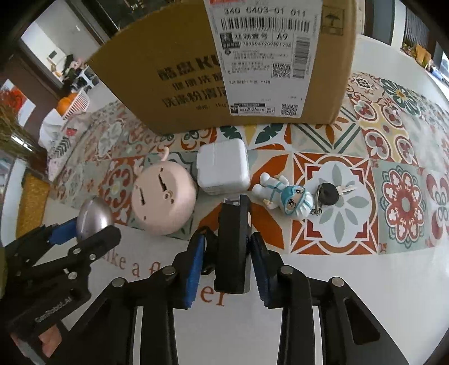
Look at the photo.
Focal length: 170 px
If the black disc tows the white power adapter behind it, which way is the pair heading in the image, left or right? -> right
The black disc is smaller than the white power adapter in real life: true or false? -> true
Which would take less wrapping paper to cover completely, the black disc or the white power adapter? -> the black disc
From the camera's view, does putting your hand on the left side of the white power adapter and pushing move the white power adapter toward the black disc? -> yes
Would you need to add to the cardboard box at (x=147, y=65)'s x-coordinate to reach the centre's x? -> yes
